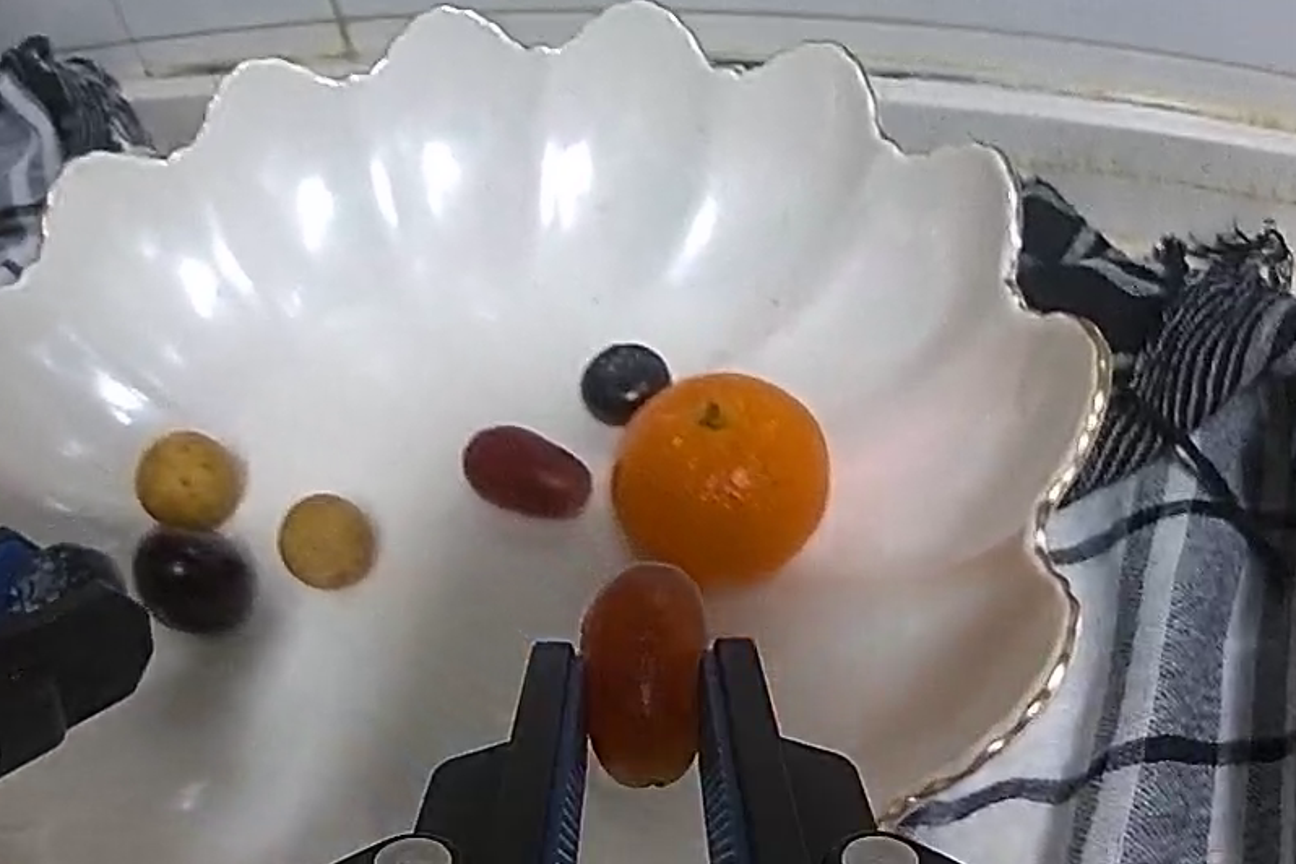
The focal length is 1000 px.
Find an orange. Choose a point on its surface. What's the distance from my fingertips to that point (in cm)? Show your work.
Where the fingertips would meet: at (648, 674), depth ≈ 12.9 cm
Orange: at (720, 488), depth ≈ 20.2 cm
Ahead = object depth - fingertip depth = 20.2 - 12.9 = 7.3 cm
Right of the fingertips ≈ 1.5 cm
Down from the fingertips ≈ -1.8 cm
Distance = √(ahead² + right² + down²) = √(7.3² + 1.5² + (-1.8)²) = 7.7 cm
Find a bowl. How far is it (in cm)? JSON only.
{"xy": [395, 260], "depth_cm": 29.2}
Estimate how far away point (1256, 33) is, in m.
0.243
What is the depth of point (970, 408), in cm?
20.3
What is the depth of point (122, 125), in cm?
35.1
